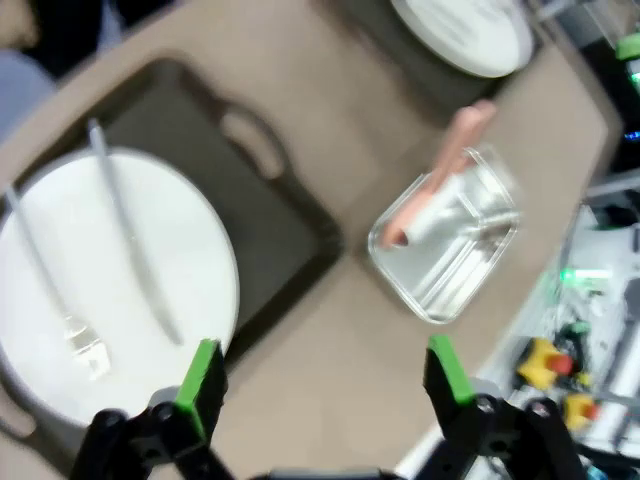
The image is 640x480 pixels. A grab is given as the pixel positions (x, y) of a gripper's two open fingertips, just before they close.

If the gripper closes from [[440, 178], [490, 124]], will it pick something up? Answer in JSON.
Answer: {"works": false, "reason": "slips"}

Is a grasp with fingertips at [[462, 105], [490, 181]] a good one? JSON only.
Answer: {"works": true}

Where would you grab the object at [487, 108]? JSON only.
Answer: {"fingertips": [[446, 110], [476, 147]]}

